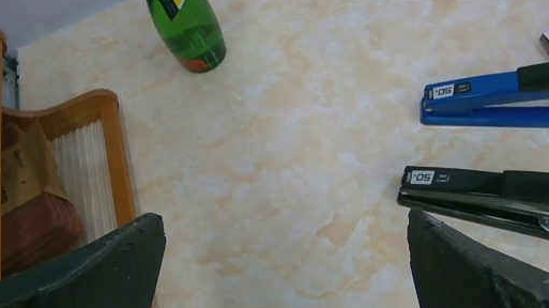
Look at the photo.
<question>Tell me whether the black stapler at (537, 204) is left or right of the end effector. Tell me briefly.</question>
<answer>Hmm, right.</answer>
<question>Estimate how far the blue stapler at (537, 95) sits to the left or right of the gripper tips. Tell me briefly.</question>
<answer>22.7 centimeters to the right to line up with the blue stapler at (537, 95).</answer>
<question>How far does the hand need to go straight ahead to be even with the black stapler at (537, 204)? Tell me briefly.</question>
<answer>The black stapler at (537, 204): 10.5 centimeters.</answer>
